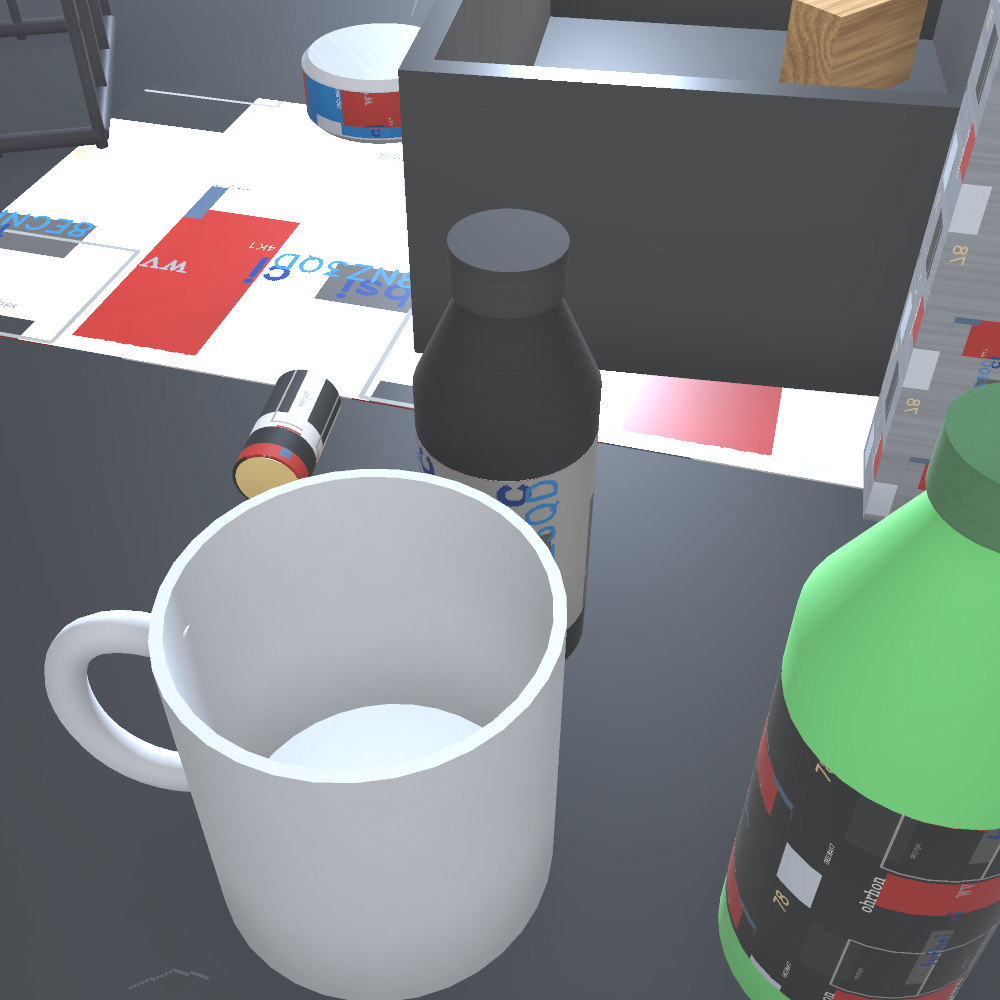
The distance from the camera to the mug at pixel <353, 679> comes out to thirty-four centimetres.
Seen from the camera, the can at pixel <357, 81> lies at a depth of sixty centimetres.
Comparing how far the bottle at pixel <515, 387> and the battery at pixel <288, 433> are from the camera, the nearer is the bottle.
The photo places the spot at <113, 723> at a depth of thirty centimetres.
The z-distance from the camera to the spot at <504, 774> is twenty-four centimetres.
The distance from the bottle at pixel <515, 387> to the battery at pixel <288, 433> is fourteen centimetres.
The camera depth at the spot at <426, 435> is thirty-one centimetres.
